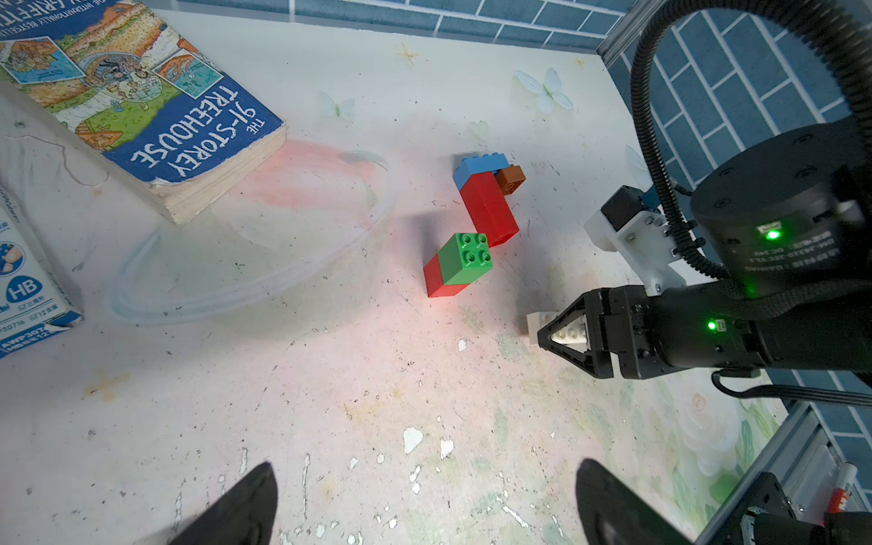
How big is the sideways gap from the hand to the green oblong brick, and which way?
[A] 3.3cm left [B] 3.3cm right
B
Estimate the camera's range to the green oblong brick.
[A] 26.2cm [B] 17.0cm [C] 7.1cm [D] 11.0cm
A
